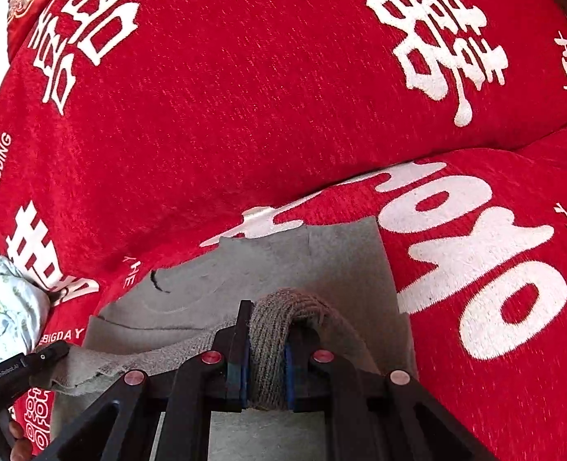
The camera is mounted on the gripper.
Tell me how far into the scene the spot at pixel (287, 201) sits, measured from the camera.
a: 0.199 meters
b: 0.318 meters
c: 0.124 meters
b
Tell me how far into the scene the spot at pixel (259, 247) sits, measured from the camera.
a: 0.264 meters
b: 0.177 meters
a
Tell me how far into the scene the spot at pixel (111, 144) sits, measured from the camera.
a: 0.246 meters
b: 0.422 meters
a
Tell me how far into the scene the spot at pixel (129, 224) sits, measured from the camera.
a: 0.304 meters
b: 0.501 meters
a
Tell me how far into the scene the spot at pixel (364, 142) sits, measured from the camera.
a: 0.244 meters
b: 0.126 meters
a
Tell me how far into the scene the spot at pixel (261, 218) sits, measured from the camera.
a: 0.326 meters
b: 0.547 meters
a
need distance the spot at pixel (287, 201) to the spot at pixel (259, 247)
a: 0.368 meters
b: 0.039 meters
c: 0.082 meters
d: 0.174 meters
c
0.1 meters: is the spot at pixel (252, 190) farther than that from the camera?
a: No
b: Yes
b
